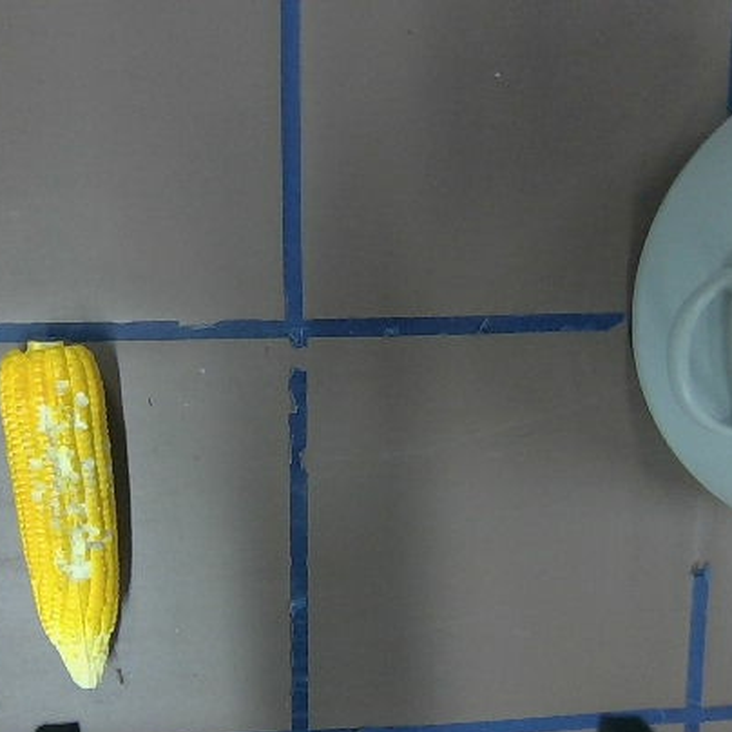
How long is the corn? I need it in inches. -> 7.2 inches.
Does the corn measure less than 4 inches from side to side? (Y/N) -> Y.
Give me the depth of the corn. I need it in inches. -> 15.8 inches.
